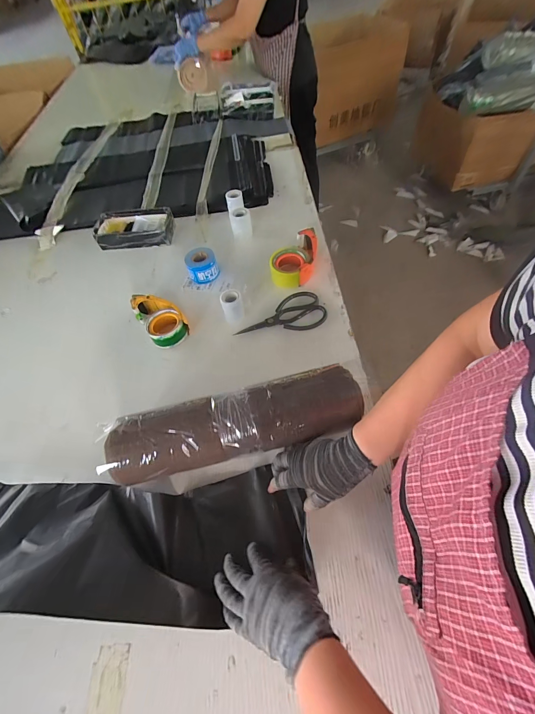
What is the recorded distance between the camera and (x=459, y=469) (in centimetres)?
24.0

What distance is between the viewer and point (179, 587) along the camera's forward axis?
427 millimetres

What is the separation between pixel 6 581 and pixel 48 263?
0.84m

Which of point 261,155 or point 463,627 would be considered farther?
point 261,155

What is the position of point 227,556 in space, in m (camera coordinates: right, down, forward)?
(-0.058, 0.289, 0.453)

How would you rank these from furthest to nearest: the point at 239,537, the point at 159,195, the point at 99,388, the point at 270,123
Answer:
1. the point at 270,123
2. the point at 159,195
3. the point at 99,388
4. the point at 239,537

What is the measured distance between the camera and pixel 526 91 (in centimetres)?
161.0

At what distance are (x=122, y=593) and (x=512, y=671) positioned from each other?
1.393 feet

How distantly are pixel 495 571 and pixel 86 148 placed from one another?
1806 millimetres

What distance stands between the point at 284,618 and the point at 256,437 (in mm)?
222

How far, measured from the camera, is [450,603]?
22.0cm

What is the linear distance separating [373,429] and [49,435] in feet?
2.14

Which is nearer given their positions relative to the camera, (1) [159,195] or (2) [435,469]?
(2) [435,469]

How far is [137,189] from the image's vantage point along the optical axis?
42.31 inches

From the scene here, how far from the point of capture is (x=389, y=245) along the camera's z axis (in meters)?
2.18

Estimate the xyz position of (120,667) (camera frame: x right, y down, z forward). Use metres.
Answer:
(-0.198, 0.417, 0.420)

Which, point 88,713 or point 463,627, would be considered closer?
point 463,627

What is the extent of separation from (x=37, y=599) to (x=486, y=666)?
0.47 m

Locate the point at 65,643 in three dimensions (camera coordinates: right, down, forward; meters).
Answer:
(-0.279, 0.395, 0.431)

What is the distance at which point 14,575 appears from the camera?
416 mm

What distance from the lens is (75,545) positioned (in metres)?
0.44

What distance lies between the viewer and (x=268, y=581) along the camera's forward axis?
15.16 inches

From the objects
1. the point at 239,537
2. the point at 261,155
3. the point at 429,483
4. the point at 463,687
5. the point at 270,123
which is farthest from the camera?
the point at 270,123
